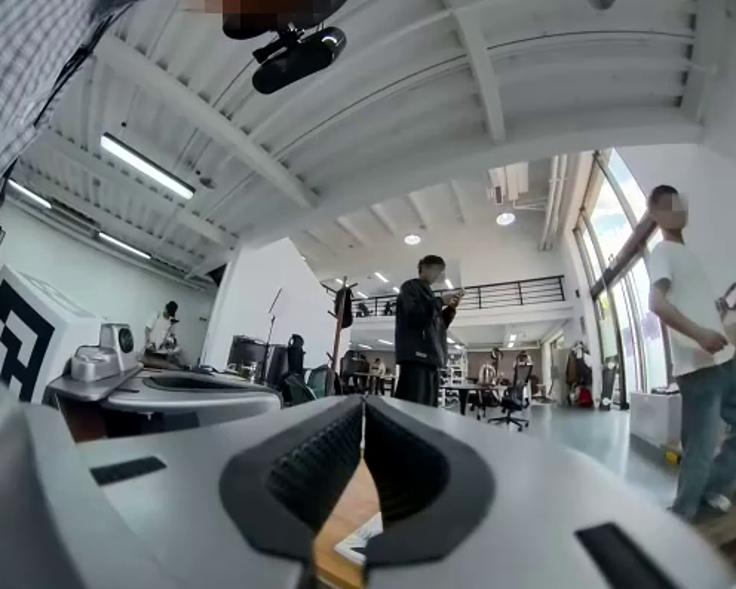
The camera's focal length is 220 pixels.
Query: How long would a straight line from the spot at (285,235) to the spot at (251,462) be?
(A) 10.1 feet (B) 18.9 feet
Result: A
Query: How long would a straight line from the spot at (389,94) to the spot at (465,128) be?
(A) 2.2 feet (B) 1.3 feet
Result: A
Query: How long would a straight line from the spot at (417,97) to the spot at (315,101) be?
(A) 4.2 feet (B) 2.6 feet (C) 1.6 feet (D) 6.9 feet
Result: B
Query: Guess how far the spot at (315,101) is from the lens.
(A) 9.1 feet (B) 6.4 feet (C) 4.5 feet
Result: C
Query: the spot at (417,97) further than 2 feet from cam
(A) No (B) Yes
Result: B
